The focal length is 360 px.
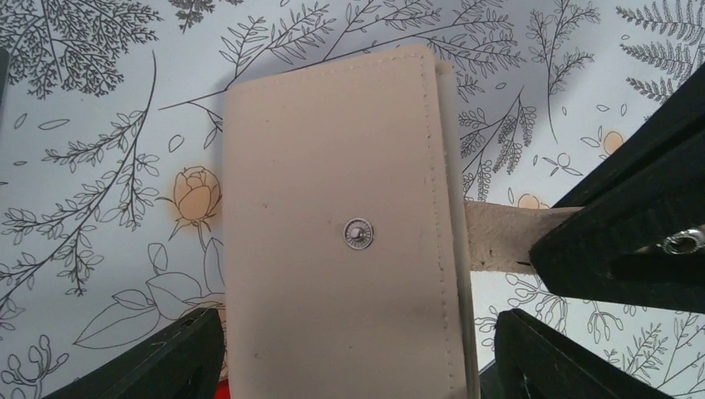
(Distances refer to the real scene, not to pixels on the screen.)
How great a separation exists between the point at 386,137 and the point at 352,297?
0.045 meters

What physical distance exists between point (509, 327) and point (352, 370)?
4.2cm

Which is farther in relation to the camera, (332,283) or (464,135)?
(464,135)

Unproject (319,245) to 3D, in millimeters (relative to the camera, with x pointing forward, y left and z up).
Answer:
(104, 10, -14)

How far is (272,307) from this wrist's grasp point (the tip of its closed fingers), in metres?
0.028

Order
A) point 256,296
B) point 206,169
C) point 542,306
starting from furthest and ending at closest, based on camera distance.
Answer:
point 542,306 → point 206,169 → point 256,296

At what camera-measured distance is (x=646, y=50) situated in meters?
0.181

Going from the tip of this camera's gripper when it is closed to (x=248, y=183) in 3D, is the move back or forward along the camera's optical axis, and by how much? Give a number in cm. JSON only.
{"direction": "forward", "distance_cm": 1.9}

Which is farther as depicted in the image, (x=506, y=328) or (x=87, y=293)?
(x=87, y=293)

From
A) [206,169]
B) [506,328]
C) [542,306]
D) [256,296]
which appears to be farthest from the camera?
[542,306]

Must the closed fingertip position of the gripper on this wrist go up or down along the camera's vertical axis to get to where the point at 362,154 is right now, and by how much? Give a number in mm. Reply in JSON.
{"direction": "up", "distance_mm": 47}

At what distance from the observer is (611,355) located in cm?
15.5

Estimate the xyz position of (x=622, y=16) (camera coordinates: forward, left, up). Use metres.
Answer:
(0.181, -0.136, 0.093)

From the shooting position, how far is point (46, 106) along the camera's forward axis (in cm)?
12.1

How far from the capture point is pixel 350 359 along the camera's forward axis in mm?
97

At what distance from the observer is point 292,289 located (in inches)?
4.12

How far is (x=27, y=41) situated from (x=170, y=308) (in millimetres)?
104

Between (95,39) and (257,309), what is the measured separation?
112mm

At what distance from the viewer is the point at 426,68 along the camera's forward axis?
10.0cm

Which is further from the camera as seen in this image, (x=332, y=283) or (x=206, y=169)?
(x=206, y=169)

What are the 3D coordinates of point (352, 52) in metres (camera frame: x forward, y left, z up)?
(0.148, 0.000, 0.060)

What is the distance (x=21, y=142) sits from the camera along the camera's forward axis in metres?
0.118

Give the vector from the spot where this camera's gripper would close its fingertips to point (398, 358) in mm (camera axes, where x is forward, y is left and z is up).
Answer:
(-1, -10, -7)

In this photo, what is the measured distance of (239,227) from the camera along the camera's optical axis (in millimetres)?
114

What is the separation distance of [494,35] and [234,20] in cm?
11.3

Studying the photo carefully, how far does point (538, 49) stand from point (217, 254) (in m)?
0.167

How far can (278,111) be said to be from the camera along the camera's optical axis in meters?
0.113
